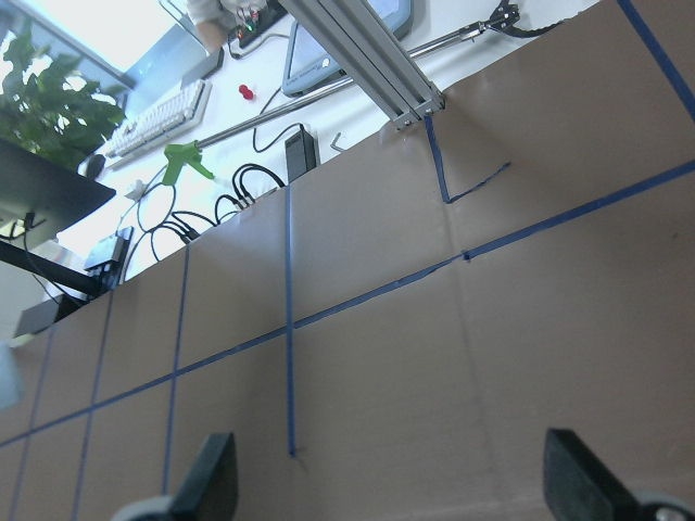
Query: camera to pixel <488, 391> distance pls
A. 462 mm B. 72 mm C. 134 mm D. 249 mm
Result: A
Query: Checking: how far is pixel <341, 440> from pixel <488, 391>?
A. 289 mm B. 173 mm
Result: B
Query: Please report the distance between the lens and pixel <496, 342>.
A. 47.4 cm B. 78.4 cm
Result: A
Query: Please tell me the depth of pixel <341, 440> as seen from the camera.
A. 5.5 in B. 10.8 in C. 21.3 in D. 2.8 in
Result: C
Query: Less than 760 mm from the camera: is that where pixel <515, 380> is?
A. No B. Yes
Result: B
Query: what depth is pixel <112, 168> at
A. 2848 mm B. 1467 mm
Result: B
